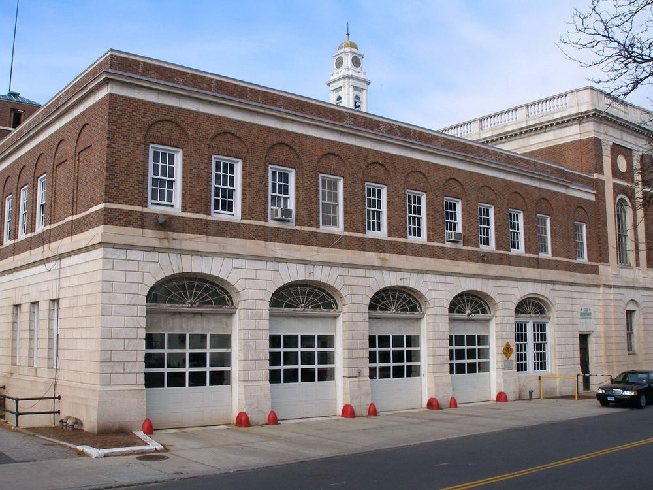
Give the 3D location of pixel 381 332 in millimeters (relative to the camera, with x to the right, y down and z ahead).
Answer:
(1896, 3031, 24188)

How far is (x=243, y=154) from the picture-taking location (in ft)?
68.8

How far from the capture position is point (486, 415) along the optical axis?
2311 centimetres

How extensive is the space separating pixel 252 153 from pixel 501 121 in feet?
74.1

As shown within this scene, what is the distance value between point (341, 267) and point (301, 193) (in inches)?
110

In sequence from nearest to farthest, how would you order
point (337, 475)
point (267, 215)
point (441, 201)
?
1. point (337, 475)
2. point (267, 215)
3. point (441, 201)

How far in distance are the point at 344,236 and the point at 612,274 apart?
17.9 metres

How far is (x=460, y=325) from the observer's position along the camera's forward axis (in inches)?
1058

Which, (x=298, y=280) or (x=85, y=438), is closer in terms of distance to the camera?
(x=85, y=438)

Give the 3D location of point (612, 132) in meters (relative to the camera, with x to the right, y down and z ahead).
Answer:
(15.10, -5.94, 36.69)

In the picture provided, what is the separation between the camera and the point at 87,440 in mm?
16266

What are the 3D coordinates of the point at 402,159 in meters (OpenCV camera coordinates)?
(2.78, -3.14, 25.42)

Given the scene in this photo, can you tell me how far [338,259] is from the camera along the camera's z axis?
22656 mm

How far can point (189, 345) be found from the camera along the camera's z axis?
19.6 meters

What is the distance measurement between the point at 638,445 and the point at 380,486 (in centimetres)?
741

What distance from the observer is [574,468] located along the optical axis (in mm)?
13016

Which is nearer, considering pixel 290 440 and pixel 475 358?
pixel 290 440

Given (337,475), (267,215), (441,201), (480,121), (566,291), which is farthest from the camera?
(480,121)

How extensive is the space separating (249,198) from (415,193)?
24.7 feet

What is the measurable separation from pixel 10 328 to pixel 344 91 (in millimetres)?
46787

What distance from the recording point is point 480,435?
18531 millimetres

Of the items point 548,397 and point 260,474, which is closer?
point 260,474

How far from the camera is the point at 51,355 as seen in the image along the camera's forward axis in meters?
21.0
